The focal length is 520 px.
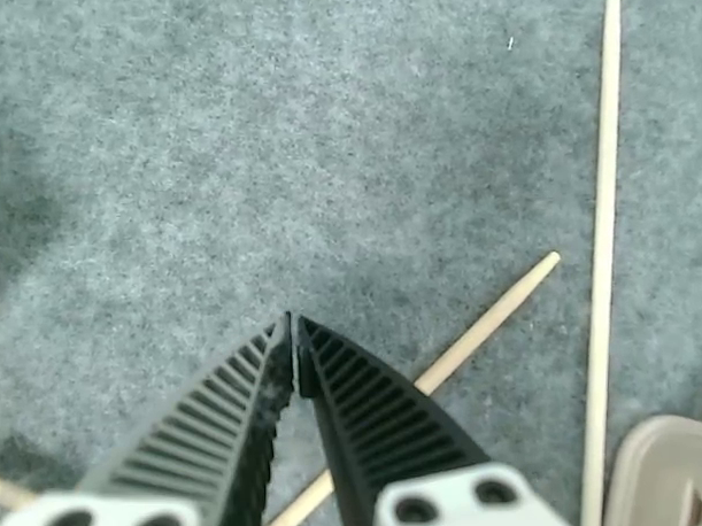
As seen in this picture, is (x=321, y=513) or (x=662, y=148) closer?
(x=321, y=513)

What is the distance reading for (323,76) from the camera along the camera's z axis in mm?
167

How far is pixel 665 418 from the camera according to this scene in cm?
16.7

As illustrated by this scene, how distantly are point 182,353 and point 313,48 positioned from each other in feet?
0.341

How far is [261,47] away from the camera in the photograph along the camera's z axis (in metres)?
0.166

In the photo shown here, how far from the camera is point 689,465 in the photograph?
143mm

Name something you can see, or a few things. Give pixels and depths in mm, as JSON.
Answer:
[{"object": "bench", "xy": [213, 126], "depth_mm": 162}]

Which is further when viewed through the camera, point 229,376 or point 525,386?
point 525,386

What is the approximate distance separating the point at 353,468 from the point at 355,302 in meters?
0.083

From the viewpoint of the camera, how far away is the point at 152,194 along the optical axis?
0.516 ft

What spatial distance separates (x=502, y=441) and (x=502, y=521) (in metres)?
0.102

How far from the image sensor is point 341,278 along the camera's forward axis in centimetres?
16.1

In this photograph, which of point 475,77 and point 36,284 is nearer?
point 36,284

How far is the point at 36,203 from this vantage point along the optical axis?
15.3 cm

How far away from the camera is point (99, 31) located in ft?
0.528

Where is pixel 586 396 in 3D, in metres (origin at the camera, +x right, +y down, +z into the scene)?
(0.076, 0.043, 0.168)

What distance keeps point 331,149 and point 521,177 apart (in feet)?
0.209

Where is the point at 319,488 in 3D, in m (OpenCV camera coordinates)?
(-0.009, 0.065, 0.151)
